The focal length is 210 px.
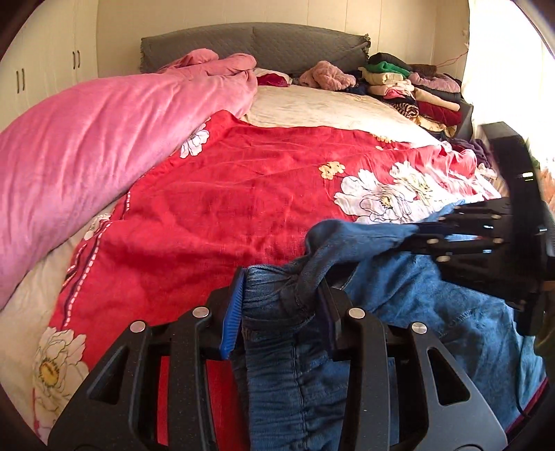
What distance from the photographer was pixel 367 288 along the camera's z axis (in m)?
0.165

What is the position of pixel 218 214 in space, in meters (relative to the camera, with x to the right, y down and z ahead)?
(-0.065, -0.008, 0.232)

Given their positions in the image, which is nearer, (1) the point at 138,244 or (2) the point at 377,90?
(1) the point at 138,244

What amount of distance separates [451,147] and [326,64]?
1173 mm

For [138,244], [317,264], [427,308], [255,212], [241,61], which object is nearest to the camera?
[317,264]

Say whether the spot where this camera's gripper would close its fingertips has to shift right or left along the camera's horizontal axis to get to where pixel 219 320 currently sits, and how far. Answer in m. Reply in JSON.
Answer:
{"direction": "left", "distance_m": 0.022}

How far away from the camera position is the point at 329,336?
0.069m

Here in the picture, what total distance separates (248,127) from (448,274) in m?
0.473

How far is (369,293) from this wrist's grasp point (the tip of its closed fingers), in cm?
8.8

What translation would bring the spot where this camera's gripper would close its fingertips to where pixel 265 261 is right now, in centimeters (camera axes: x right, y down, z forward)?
(-1.1, 0.3, 7.4)

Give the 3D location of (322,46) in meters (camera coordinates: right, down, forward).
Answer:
(0.397, -1.539, 1.379)

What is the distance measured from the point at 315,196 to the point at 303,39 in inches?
74.71

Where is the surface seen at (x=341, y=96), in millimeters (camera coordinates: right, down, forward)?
(414, -808, 1164)

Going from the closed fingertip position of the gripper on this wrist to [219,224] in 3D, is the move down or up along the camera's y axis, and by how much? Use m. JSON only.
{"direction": "up", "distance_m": 0.032}

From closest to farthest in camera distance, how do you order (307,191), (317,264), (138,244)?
1. (317,264)
2. (138,244)
3. (307,191)

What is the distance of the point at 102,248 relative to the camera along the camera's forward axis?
17.9 centimetres

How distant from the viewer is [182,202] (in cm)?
24.0

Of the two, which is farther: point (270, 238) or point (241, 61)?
point (241, 61)

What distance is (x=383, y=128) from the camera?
26.81 inches

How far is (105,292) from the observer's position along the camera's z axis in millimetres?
161

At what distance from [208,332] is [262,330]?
0.069 metres

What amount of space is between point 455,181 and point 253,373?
552mm

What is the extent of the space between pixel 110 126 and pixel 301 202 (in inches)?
12.40

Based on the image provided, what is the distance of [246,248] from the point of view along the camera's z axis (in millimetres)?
208

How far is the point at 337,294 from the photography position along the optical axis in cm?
8.9

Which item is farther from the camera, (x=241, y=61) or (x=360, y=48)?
(x=360, y=48)

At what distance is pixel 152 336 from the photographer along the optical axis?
62 millimetres
